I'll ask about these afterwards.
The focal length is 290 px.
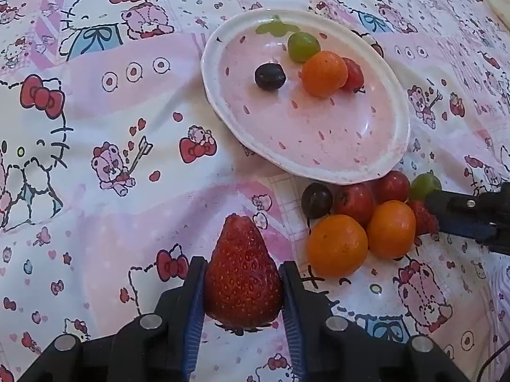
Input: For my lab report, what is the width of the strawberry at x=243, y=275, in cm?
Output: Approx. 2.6cm
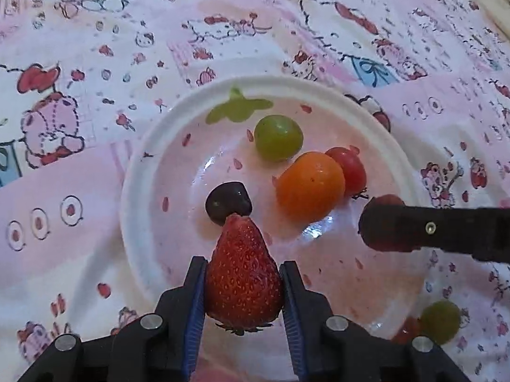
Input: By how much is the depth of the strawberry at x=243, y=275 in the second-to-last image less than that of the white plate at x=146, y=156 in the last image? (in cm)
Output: 6.3cm
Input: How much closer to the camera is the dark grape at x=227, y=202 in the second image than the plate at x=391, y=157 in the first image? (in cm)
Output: 5.5cm
